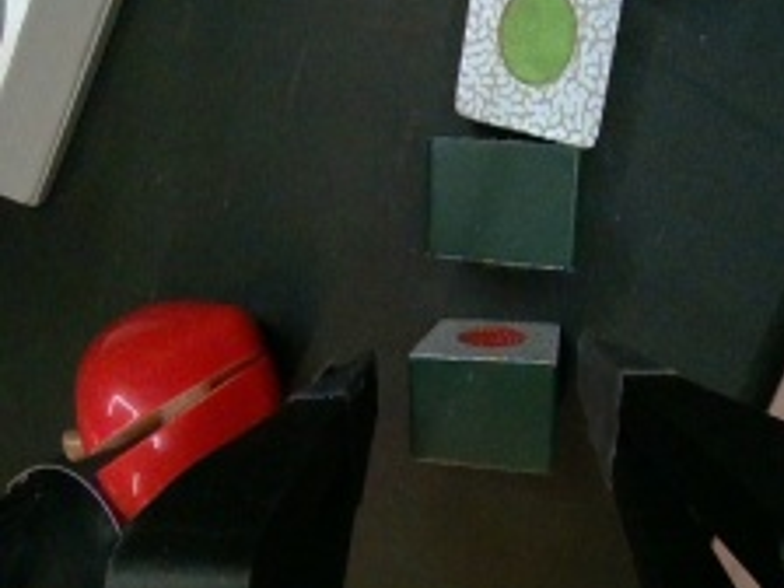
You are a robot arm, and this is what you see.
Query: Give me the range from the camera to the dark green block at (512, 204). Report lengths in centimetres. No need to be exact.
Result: approx. 13 centimetres
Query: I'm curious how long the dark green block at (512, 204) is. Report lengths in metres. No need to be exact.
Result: approx. 0.04 metres
